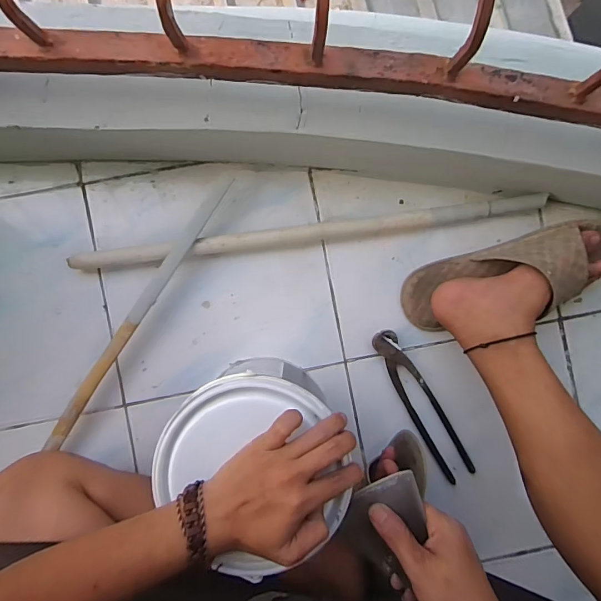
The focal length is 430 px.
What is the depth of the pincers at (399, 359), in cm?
57.9
